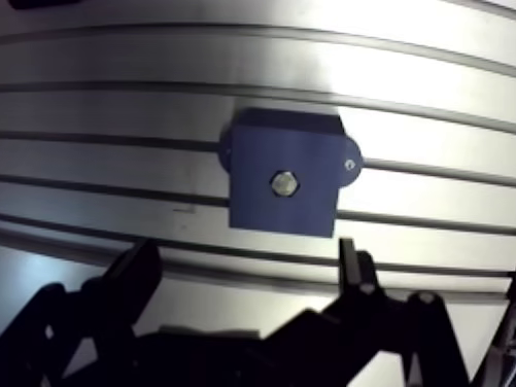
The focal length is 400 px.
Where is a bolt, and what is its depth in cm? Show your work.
Pixel: (283, 181)
Edges: (278, 171), (290, 195)
Size in the image = sqrt((290 - 278)**2 + (195 - 171)**2) = 27 px
Actual size ~ 1.7 cm
Distance from the camera = focal length * actual size / size in the image = 400 * 1.7 / 27 = 25.2 cm
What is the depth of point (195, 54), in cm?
29.1
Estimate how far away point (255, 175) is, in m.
0.258
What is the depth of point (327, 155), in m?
0.254
